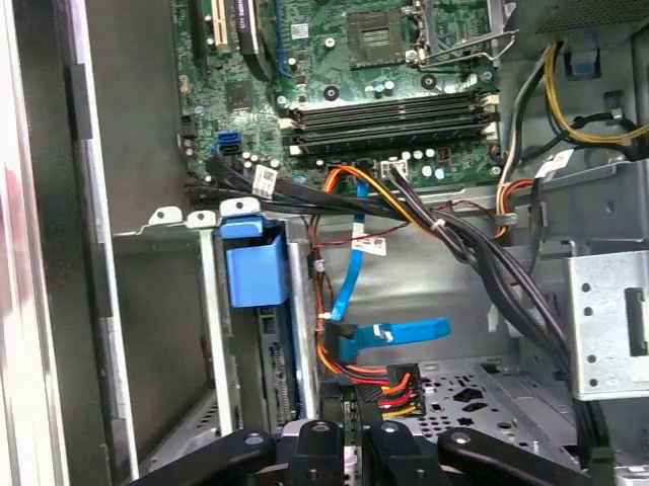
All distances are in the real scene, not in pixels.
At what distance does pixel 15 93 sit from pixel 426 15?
0.27m

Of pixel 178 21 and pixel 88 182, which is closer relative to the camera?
pixel 88 182

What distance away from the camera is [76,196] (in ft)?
0.54

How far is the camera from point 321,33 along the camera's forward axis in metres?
0.31

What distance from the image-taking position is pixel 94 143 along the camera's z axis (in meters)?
0.17

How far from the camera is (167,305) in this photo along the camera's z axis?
26.6 centimetres

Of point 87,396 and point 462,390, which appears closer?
point 87,396

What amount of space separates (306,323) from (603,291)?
12.8cm

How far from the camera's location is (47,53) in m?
0.16

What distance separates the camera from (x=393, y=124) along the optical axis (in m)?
0.30

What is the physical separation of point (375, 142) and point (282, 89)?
0.283 feet

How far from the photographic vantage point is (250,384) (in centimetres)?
18.3

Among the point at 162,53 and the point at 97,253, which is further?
the point at 162,53

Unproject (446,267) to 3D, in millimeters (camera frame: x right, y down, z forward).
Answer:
(101, 17, 327)

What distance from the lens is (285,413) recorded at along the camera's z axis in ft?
0.60

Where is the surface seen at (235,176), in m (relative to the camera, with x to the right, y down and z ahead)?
(-0.055, -0.045, 0.255)

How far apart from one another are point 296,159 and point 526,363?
235mm

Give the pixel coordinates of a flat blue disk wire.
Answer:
[390,339]
